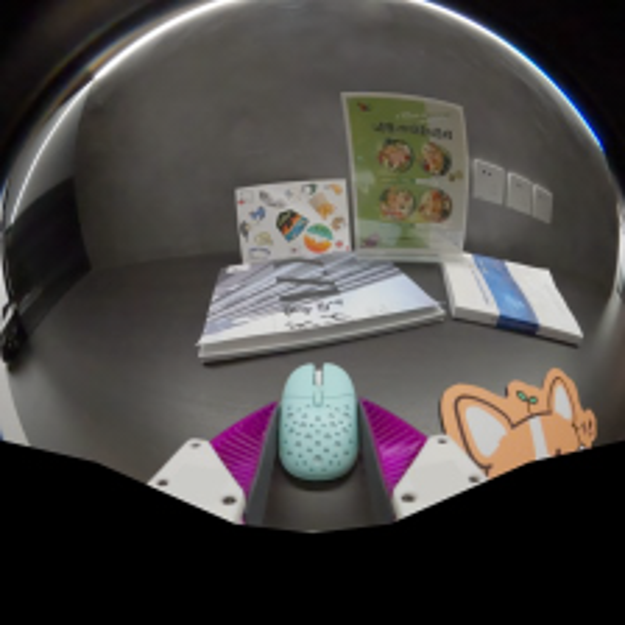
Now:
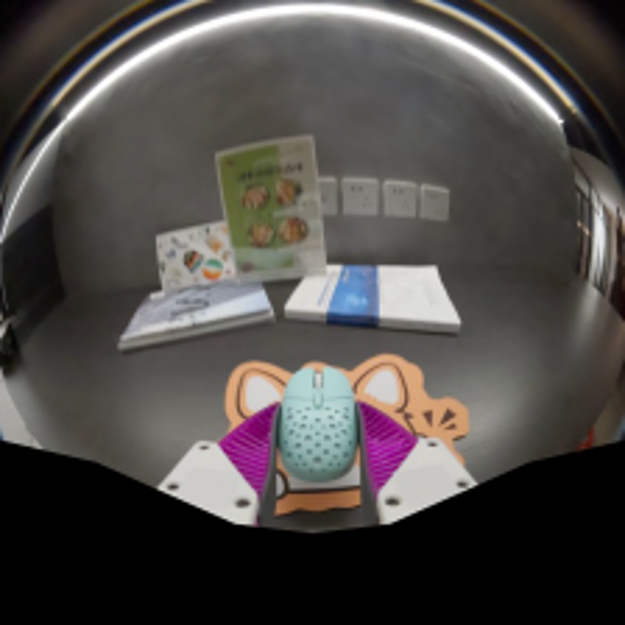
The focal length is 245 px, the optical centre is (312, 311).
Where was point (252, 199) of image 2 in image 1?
[391, 157]
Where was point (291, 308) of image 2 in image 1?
[461, 305]
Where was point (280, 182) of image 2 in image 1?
[427, 145]
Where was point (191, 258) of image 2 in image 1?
[288, 220]
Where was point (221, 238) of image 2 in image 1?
[332, 200]
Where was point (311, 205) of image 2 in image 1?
[458, 180]
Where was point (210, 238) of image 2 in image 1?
[317, 198]
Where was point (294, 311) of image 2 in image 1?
[465, 309]
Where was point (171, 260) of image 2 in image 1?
[258, 222]
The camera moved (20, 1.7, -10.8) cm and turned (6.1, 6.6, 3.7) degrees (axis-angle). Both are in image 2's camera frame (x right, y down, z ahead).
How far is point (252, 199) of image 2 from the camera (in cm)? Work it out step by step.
In image 1: (391, 157)
Lens distortion: too large to triangulate
Estimated depth ≈ 46.6 cm
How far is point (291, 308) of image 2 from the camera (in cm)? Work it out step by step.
In image 1: (461, 305)
Lens distortion: too large to triangulate
Estimated depth ≈ 41.1 cm
